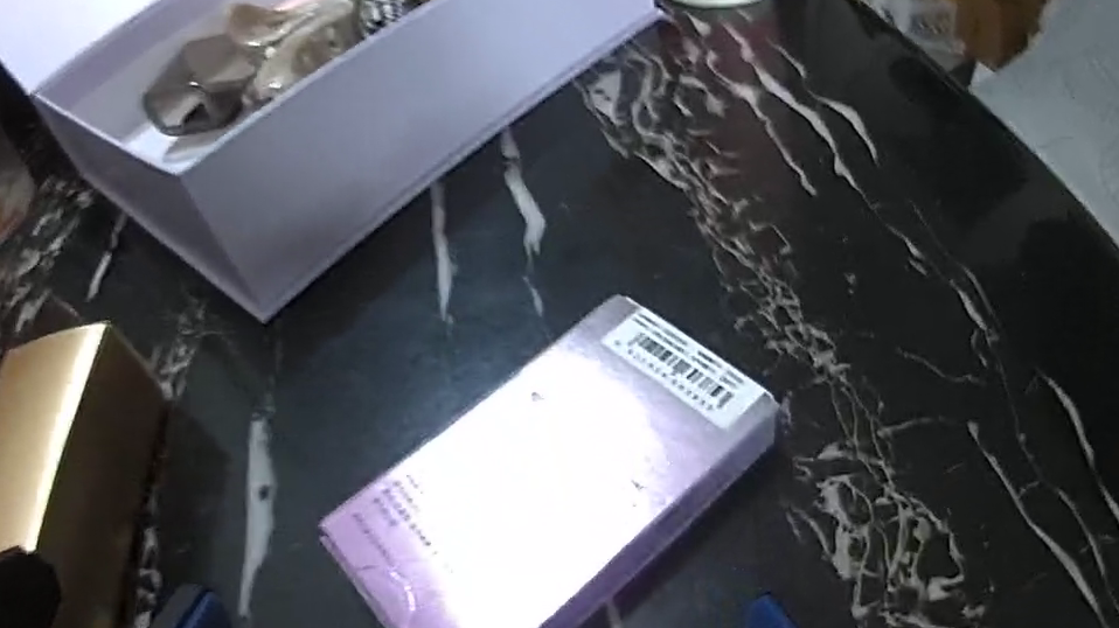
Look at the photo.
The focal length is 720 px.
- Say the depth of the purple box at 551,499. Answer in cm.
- about 14.1 cm
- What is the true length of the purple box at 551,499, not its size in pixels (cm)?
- about 9.0 cm
